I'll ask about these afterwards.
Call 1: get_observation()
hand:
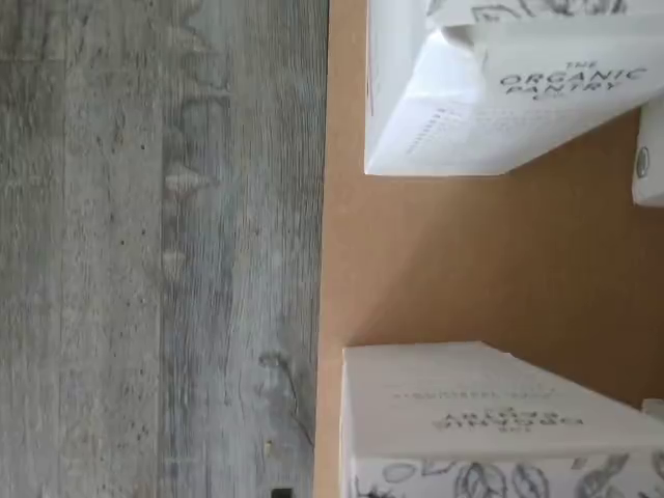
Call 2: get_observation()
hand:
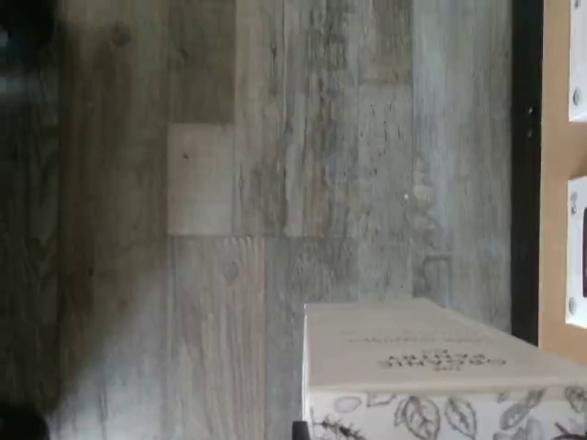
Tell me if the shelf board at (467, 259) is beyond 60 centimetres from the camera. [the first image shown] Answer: Nope
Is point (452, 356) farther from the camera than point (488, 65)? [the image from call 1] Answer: Yep
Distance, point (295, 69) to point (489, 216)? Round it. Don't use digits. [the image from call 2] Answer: Twenty-four centimetres
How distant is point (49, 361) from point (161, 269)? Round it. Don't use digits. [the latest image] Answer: Fourteen centimetres
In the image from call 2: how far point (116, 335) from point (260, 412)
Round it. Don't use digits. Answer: Sixteen centimetres
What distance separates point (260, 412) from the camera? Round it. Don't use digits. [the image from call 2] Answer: Fifty-three centimetres
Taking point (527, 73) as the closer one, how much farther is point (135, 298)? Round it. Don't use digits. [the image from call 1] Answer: Twenty-three centimetres
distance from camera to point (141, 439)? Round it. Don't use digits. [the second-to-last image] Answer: Thirty-six centimetres
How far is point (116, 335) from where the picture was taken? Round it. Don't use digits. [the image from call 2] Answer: Fifty-three centimetres
